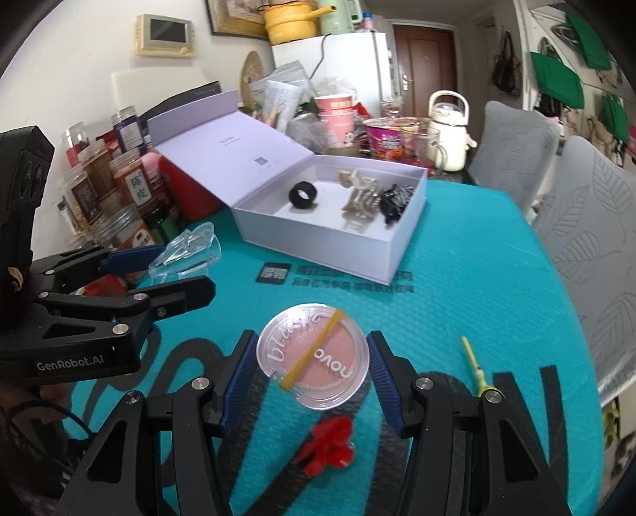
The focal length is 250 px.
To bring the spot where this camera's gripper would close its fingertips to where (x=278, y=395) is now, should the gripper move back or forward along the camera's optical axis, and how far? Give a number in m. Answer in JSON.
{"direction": "forward", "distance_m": 0.056}

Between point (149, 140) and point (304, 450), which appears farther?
point (149, 140)

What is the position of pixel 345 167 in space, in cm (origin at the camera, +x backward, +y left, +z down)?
(-42.7, -6.1, -19.3)

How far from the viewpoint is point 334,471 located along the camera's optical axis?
0.133 meters

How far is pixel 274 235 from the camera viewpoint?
310 mm

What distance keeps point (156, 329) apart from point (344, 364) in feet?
0.848

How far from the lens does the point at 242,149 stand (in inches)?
15.13

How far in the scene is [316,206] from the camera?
396mm

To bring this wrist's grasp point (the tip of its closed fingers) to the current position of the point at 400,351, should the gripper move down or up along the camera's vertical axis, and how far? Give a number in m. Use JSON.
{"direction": "down", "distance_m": 0.035}

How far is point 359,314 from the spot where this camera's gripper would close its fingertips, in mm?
116

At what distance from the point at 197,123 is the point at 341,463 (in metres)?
0.556

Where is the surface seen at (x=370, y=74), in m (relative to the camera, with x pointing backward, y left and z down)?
(-0.771, -0.244, -0.836)

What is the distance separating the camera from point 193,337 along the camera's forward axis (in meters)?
0.241

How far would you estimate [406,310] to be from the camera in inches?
9.02

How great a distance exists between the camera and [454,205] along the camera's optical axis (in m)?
0.352

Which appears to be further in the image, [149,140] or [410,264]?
[149,140]

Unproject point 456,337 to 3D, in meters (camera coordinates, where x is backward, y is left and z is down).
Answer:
(-0.197, -0.136, 0.063)

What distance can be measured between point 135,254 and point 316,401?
0.162 metres

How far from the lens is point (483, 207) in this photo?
33.2 cm

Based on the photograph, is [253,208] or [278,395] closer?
[278,395]

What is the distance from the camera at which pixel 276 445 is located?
0.154 meters

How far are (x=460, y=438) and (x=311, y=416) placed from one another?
12.3cm

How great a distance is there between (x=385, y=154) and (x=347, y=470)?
57.5cm

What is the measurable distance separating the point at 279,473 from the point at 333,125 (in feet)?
1.975

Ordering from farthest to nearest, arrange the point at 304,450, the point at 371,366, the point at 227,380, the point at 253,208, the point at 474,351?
1. the point at 253,208
2. the point at 474,351
3. the point at 304,450
4. the point at 371,366
5. the point at 227,380

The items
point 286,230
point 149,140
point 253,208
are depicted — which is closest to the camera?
point 286,230

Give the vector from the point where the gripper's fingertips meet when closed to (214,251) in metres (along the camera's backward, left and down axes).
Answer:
(-0.020, 0.065, -0.049)
